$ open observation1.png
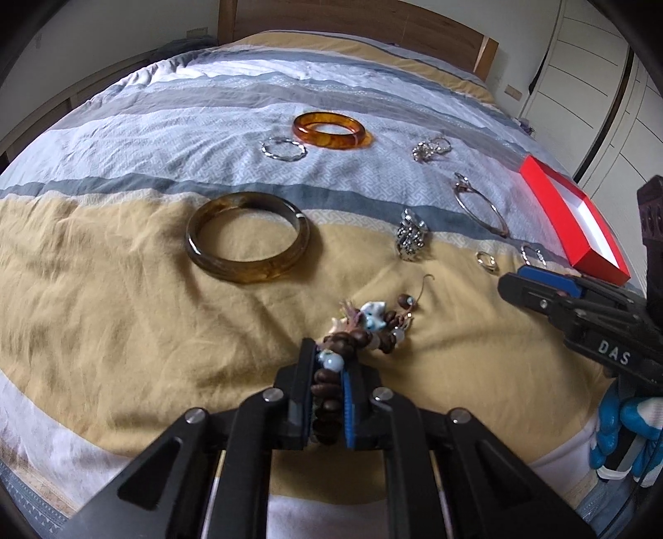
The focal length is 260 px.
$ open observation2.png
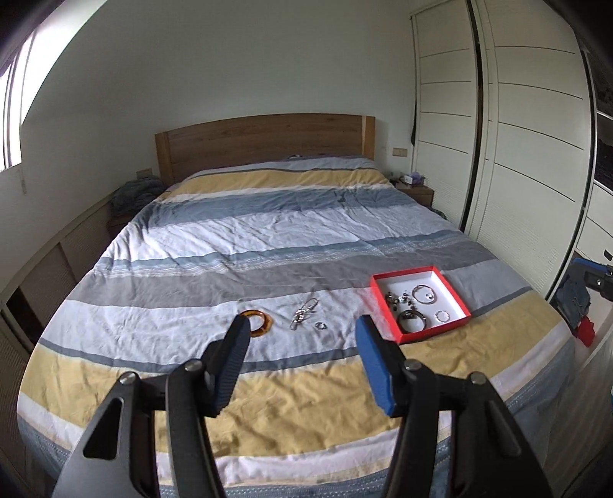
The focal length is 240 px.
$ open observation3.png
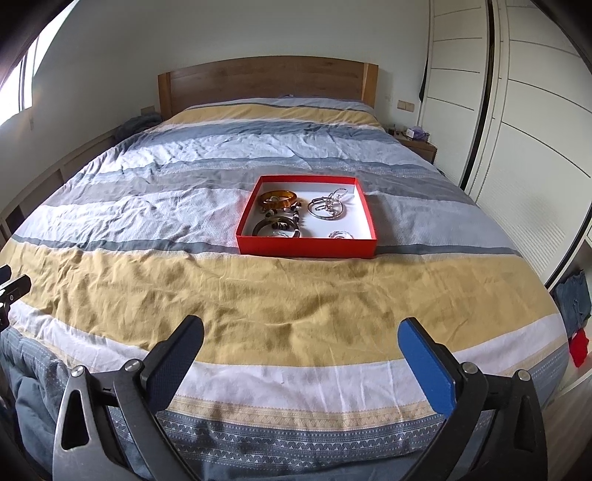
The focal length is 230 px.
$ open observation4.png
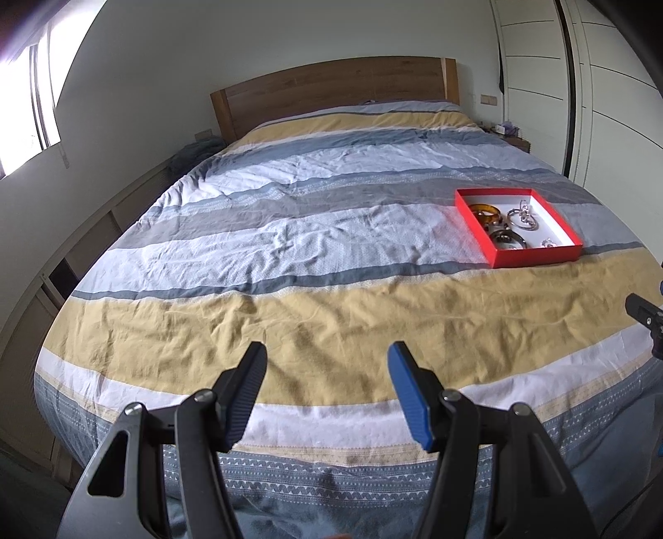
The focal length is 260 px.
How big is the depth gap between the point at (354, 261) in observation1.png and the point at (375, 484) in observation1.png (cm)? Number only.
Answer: 6.5
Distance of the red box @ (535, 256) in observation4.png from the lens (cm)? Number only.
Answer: 29.8
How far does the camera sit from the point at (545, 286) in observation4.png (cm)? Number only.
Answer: 27.0
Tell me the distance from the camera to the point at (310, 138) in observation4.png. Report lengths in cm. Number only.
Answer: 118.5
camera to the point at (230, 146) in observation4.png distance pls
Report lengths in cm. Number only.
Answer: 140.9
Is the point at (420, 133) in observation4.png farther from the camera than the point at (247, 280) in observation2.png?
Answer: Yes
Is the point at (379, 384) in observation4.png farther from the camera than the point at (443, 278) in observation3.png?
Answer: No
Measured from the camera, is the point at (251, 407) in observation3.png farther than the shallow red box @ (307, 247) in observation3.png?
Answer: No
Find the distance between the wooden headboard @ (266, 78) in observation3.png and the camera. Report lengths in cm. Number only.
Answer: 139.3
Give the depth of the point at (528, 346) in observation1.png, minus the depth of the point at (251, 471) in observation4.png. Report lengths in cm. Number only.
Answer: -4.5
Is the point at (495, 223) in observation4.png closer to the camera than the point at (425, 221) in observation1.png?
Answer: No
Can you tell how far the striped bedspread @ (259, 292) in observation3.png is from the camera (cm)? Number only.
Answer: 28.0
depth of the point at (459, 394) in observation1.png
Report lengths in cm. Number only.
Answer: 10.4
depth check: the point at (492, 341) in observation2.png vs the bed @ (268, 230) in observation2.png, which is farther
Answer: bed @ (268, 230) in observation2.png
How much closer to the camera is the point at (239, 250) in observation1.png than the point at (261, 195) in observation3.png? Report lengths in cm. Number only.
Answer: 30.5
